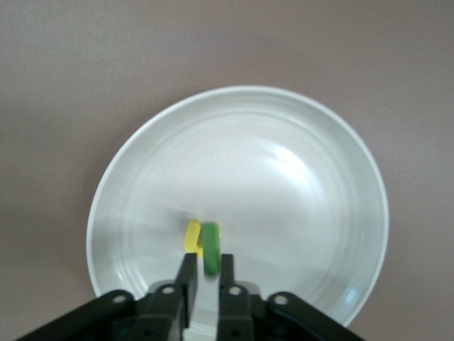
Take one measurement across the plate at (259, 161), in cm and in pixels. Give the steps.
Physical size ≈ 18.8 cm
Edges: (101, 181), (387, 216)
Size in the image = √((387 - 101)² + (216 - 181)²) = 288 px
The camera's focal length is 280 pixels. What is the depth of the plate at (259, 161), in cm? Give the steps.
Distance = focal length · physical size / size in the image = 280 · 18.8 / 288 = 18.3 cm
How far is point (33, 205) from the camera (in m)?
0.178
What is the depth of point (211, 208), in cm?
19.3
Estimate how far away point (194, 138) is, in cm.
18.2
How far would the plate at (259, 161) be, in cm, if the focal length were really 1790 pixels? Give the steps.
Distance = focal length · physical size / size in the image = 1790 · 18.8 / 288 = 116.8 cm
